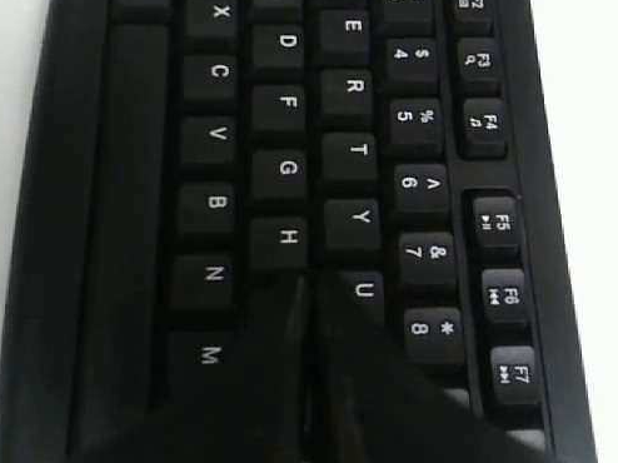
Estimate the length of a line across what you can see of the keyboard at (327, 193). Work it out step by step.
True span ~ 14.5 cm
Opposite edges: (20, 204), (552, 185)
Apparent span = sqrt((552 - 20)**2 + (204 - 185)**2) = 532 px
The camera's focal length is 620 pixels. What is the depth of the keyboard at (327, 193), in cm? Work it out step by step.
Distance = focal length * true span / apparent span = 620 * 14.5 / 532 = 16.9 cm
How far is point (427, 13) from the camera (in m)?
0.181
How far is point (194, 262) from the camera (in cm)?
15.7
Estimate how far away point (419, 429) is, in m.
0.064
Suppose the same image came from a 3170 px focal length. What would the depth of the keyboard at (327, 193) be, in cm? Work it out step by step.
Distance = focal length * true span / apparent span = 3170 * 14.5 / 532 = 86.4 cm
